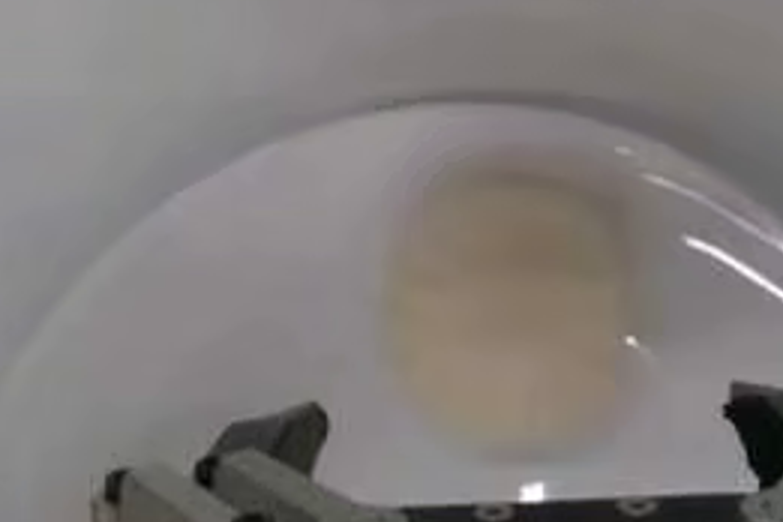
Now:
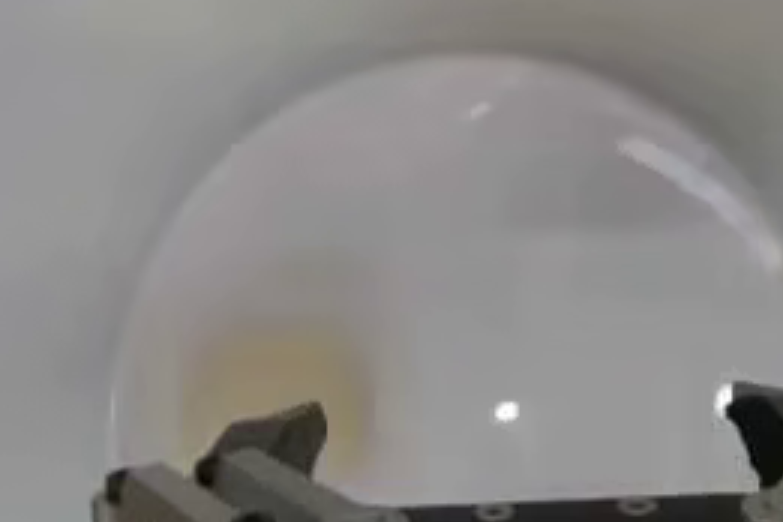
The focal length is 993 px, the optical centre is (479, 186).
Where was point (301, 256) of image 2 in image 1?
[215, 385]
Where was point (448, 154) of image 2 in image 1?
[412, 233]
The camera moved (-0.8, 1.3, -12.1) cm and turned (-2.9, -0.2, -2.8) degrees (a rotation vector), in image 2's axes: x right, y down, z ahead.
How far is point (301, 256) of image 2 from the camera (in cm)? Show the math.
Match in image 1: (215, 385)
Lens distortion: small
Without the rotation = (215, 385) rotated by (2.9, 0.2, 2.8) degrees = (213, 320)
Shift in x = 213 - 301 = -88 px
Pixels from centre = 213 - 479 = -266 px
Depth = (focal length × move right - pixels from centre × move ahead) / shift = (993 × (-0.8) - (-266) × (-12.1)) / (-88) = (-794.4 - 3218.6) / (-88) = -4013 / (-88) = 45.6 cm
